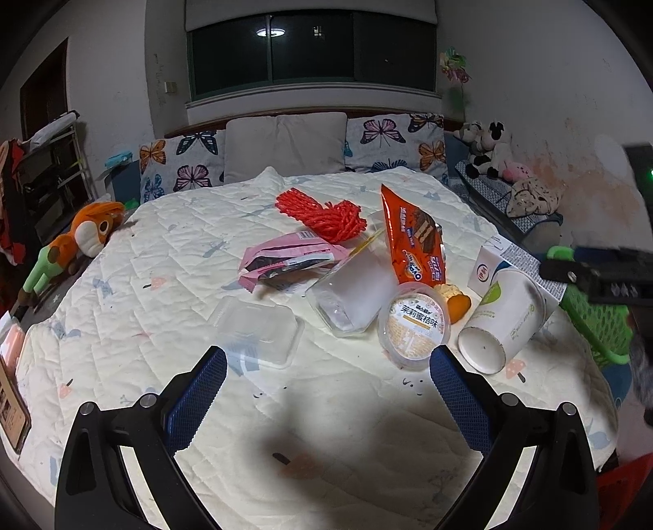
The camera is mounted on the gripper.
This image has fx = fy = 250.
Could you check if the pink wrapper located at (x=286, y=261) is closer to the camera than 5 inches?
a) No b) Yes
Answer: a) No
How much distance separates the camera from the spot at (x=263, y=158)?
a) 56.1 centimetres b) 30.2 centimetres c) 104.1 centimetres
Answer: c) 104.1 centimetres
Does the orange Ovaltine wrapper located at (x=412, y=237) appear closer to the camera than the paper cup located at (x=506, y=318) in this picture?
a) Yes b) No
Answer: b) No
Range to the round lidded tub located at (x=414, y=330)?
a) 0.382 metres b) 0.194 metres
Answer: b) 0.194 metres
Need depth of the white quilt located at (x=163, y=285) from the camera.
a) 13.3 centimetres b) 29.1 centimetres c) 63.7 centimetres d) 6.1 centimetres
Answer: b) 29.1 centimetres
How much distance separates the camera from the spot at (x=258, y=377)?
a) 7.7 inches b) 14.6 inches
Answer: a) 7.7 inches
